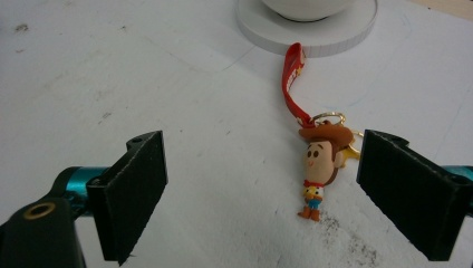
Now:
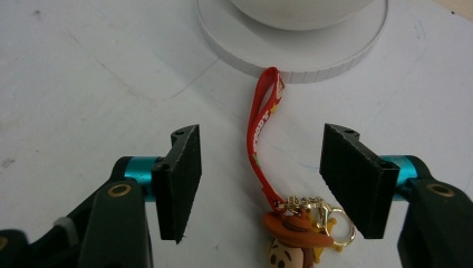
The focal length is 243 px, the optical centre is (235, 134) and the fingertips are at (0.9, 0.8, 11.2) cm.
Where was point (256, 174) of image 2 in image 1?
[289, 102]
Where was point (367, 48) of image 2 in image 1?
[366, 28]
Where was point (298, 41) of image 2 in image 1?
[313, 27]
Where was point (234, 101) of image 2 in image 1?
[269, 70]
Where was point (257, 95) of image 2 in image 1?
[286, 63]
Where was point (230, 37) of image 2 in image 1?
[263, 29]
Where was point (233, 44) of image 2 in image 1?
[266, 32]
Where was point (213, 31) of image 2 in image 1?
[250, 26]
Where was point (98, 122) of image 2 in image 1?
[169, 87]
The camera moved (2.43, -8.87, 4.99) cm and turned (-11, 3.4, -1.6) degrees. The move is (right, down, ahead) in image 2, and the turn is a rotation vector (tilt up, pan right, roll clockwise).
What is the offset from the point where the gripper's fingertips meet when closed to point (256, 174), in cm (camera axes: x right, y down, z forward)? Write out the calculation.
In image 1: (289, 102)
Lens distortion: small
Corrected for the turn = (289, 102) rotated by (11, -3.4, 1.6) degrees = (278, 55)
Disparity in y = 55 - 174 = -119 px
Pixels from centre = 55 - 134 = -79 px
Depth = (focal length * move down - pixels from centre * move ahead) / disparity = (243 * (-8.87) - (-79) * 4.99) / (-119) = (-2155.41 - (-394.21)) / (-119) = -1761.2 / (-119) = 14.8 cm
Right of the camera = (x - centre x) * depth / focal length = (256 - 235) * 14.8 / 243 = 1.3 cm
Down from the camera = (y - centre y) * depth / focal length = (174 - 134) * 14.8 / 243 = 2.4 cm
From the fingertips = (right, down, depth) - fingertips = (1.3, 2.4, 14.8) - (0.9, 0.8, 11.2) = (0.4, 1.6, 3.6) cm
Would the fingertips close on that exact spot? no
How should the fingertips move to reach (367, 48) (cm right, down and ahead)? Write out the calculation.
In image 1: (366, 28)
Lens distortion: small
Corrected for the turn = (366, 28) rotated by (11, -3.4, 1.6) degrees = (365, -25)
Disparity in y = -25 - 48 = -73 px
Pixels from centre = -25 - 134 = -159 px
Depth = (focal length * move down - pixels from centre * move ahead) / disparity = (243 * (-8.87) - (-159) * 4.99) / (-73) = (-2155.41 - (-793.41)) / (-73) = -1362 / (-73) = 18.7 cm
Right of the camera = (x - centre x) * depth / focal length = (367 - 235) * 18.7 / 243 = 10.2 cm
Down from the camera = (y - centre y) * depth / focal length = (48 - 134) * 18.7 / 243 = -6.6 cm
From the fingertips = (right, down, depth) - fingertips = (10.2, -6.6, 18.7) - (0.9, 0.8, 11.2) = (9.3, -7.4, 7.5) cm
Would the fingertips close on that exact spot? no
